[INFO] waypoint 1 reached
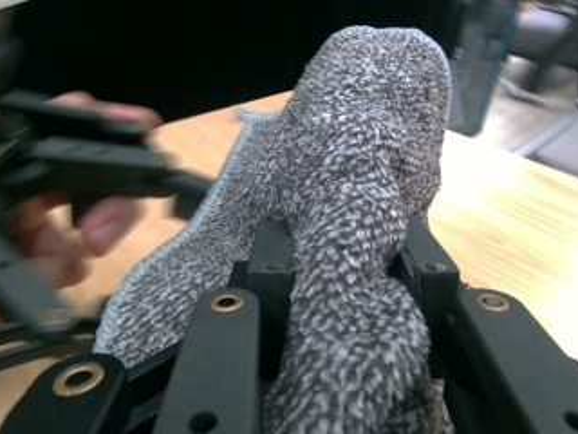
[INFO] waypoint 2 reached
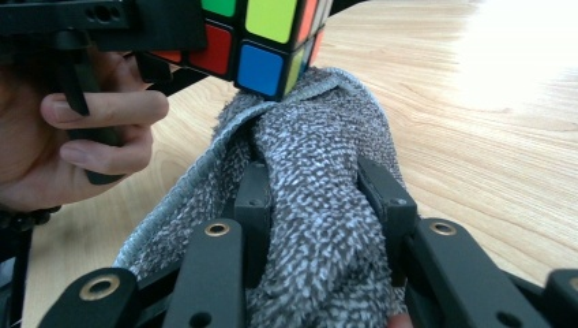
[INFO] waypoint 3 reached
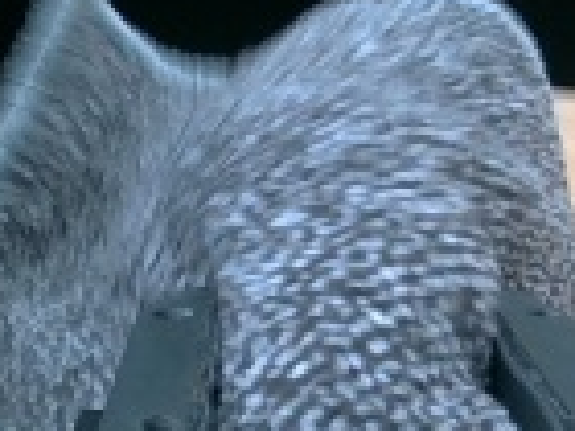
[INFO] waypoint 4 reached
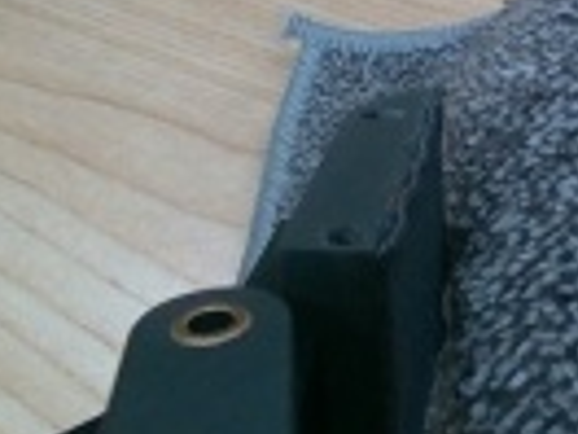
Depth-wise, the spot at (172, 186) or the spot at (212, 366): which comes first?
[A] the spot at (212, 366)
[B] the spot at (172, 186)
A
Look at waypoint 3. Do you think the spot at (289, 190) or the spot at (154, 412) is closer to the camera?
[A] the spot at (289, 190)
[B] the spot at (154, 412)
B
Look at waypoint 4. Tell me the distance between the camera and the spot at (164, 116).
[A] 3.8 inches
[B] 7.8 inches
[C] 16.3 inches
B
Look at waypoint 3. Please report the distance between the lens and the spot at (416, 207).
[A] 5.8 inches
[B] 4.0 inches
B
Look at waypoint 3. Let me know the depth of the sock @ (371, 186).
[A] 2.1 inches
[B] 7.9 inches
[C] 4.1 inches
C
